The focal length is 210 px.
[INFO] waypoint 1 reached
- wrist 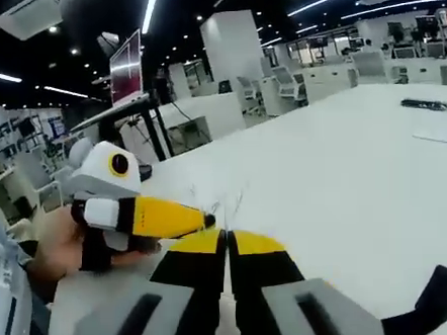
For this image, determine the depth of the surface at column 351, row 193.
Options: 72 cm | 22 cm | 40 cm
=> 22 cm
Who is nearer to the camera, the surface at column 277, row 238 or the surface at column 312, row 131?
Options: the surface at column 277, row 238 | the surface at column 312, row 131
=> the surface at column 277, row 238
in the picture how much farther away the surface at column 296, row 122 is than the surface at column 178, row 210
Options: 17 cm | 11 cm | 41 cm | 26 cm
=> 41 cm
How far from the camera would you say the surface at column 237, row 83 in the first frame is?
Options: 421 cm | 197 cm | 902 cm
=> 421 cm
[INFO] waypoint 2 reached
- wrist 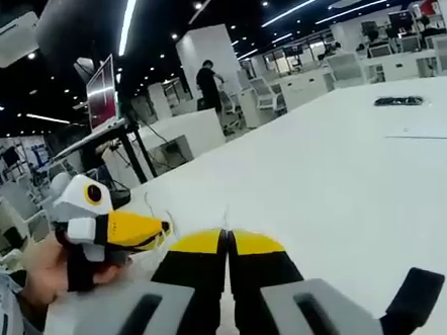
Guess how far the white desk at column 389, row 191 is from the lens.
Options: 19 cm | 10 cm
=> 19 cm
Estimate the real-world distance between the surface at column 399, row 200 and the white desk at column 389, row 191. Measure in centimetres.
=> 2 cm
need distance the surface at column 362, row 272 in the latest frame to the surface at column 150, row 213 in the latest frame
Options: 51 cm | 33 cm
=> 33 cm
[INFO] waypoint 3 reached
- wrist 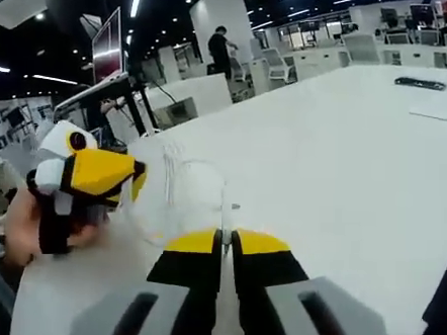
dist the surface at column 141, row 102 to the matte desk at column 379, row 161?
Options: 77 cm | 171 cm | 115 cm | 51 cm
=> 171 cm
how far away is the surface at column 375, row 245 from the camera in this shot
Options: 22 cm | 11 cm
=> 11 cm
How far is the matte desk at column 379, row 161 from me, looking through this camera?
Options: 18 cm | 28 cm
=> 18 cm
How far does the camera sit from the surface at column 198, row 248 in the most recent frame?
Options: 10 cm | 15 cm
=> 10 cm
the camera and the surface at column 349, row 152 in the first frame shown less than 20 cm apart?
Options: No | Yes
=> No
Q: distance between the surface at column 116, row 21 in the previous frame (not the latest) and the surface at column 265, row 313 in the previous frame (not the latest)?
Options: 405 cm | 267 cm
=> 405 cm
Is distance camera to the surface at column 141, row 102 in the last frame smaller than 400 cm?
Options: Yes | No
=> Yes
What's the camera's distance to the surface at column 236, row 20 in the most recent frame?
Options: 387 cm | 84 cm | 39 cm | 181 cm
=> 387 cm
